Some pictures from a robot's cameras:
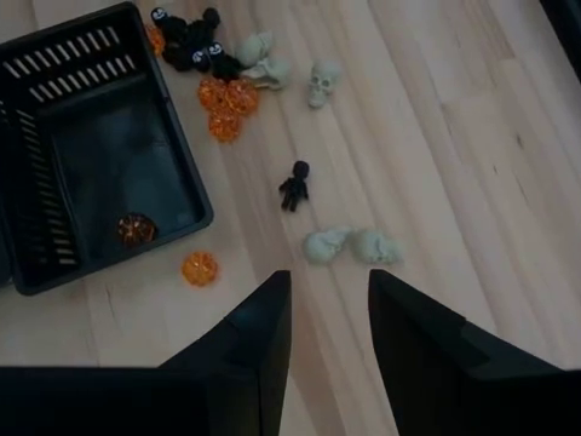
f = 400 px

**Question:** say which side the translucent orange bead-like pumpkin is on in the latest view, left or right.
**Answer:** left

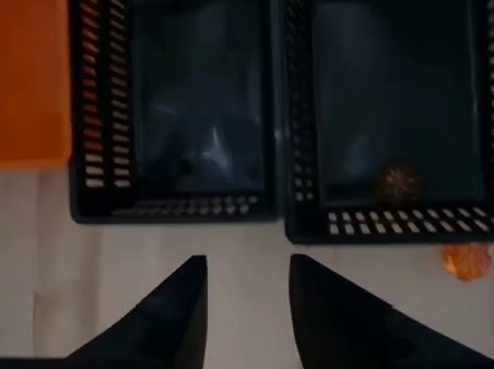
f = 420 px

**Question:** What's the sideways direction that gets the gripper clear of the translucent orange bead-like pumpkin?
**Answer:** left

